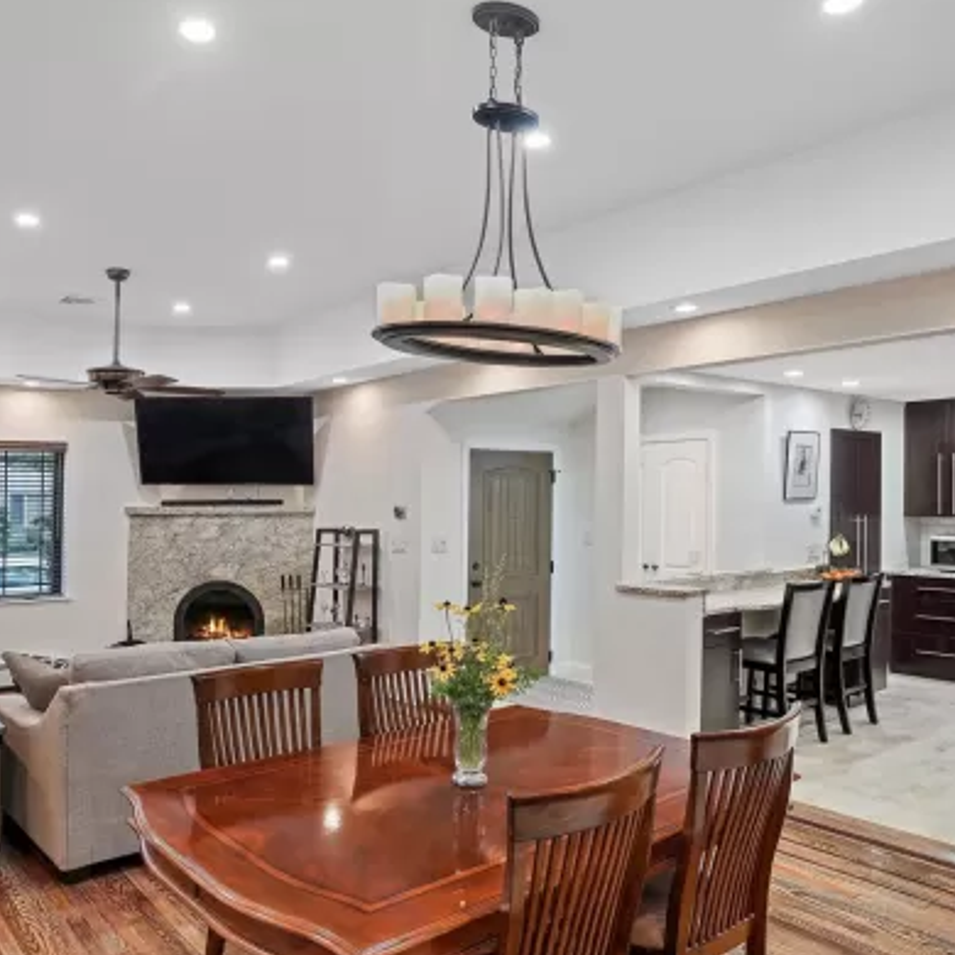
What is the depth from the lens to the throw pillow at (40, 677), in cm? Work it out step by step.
Opposite edges: (8, 671), (71, 672)
Real span across the view: about 26.6 cm
Span in pixels = sqrt((71 - 8)^2 + (672 - 671)^2) = 63 px
Focal length: about 910 px
Depth = focal length * real span / span in pixels = 910 * 26.6 / 63 = 384.2 cm
